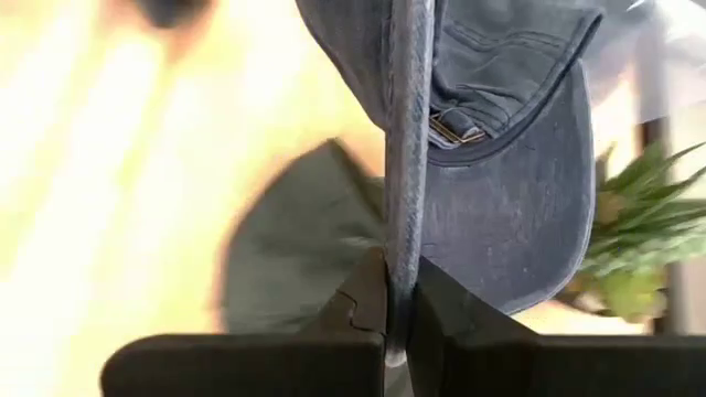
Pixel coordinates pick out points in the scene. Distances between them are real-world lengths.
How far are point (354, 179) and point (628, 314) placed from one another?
22.9 cm

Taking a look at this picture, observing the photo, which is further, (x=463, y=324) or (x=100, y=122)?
(x=100, y=122)

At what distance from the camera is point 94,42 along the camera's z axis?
0.278 m

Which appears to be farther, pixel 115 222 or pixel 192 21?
pixel 192 21

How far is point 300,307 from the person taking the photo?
0.822 feet

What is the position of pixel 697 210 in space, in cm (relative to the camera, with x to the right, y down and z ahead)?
(23.1, 0.6, 23.7)

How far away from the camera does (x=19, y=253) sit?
0.232 meters

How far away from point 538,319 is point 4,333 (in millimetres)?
385

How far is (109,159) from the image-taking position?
259mm

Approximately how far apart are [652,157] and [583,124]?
149 mm

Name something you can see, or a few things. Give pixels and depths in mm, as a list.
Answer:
- blue hat (502, 189): 149 mm

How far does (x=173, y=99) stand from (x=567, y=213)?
283 mm

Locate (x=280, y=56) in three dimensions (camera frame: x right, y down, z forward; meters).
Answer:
(-0.065, -0.129, 0.317)

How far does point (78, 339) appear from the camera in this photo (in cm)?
22.9

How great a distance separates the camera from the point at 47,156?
24.9 centimetres

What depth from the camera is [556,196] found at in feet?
0.498

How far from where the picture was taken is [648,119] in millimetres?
411

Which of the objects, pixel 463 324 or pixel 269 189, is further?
pixel 269 189
